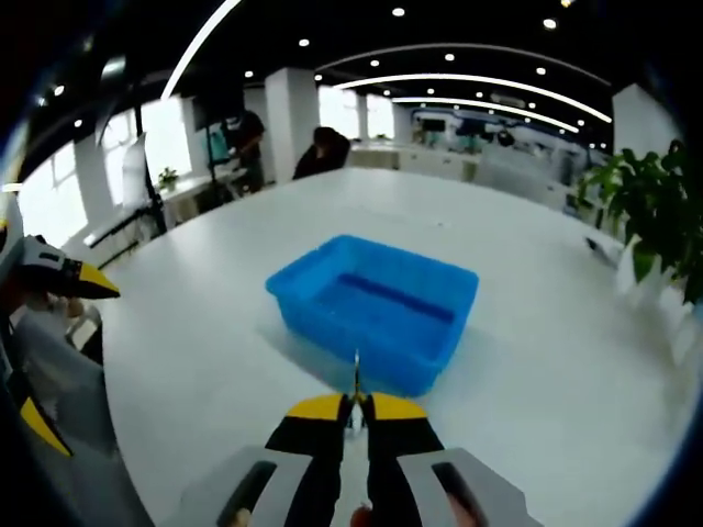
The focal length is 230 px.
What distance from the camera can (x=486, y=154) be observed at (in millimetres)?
1128

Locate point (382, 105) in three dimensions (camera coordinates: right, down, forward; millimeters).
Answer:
(750, -4631, 4885)

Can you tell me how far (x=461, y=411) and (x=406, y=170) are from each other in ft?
9.338

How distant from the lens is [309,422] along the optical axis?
72 millimetres

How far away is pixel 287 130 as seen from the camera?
10.904ft

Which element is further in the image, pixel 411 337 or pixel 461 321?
pixel 411 337

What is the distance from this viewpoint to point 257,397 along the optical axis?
0.537 ft

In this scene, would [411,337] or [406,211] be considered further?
[406,211]

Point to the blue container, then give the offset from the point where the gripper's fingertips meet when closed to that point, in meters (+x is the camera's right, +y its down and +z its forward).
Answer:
[374, 300], offset (0.018, -0.040, 0.131)

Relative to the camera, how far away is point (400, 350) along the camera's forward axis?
0.142 meters

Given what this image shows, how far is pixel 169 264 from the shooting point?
37.0 centimetres

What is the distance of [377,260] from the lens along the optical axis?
0.262 metres

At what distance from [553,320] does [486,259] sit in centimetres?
14.9

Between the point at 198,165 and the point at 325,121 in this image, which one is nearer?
the point at 198,165

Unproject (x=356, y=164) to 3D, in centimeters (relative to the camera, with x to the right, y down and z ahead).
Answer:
(2.9, -181.0, 331.3)

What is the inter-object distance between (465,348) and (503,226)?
386mm

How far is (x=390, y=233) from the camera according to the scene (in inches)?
16.12

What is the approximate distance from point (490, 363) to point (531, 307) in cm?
11.9

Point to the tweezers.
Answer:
(357, 377)
